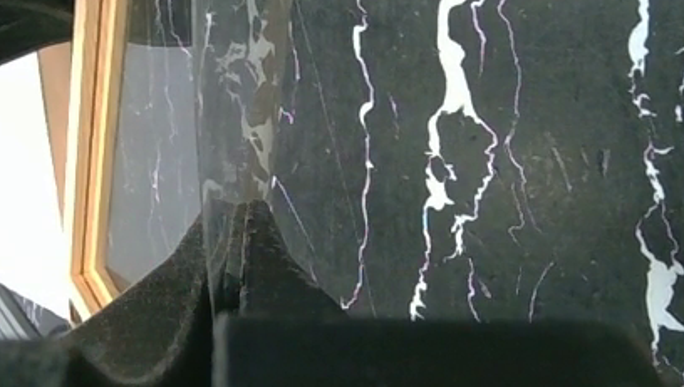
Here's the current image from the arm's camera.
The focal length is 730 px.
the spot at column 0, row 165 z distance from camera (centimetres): 61.7
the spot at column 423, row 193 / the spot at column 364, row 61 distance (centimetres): 4.4
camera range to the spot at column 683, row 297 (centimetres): 15.9
